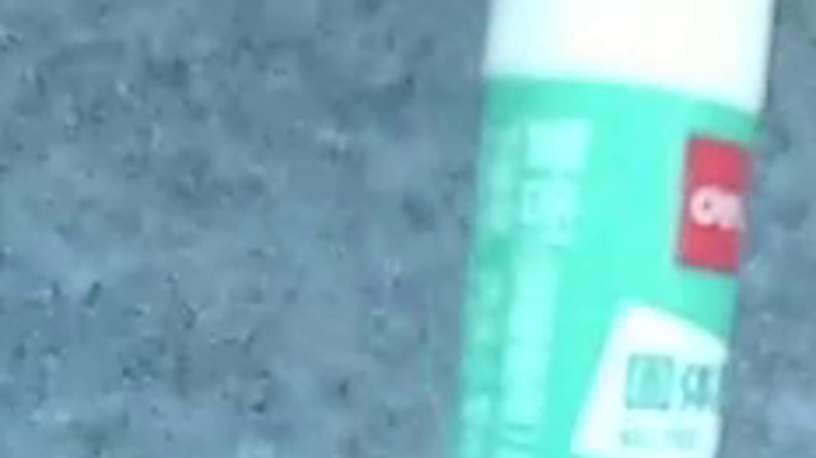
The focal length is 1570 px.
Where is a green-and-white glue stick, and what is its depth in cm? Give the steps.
Location: (593, 351)
Endpoints: (465, 340), (726, 367)
Apparent size = √((726 - 465)² + (367 - 340)²) = 262 px
Real size ≈ 2.0 cm
Depth = focal length × real size / apparent size = 1570 × 2.0 / 262 = 12.0 cm
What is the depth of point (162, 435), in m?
0.190
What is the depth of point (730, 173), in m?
0.118
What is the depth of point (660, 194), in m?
0.114
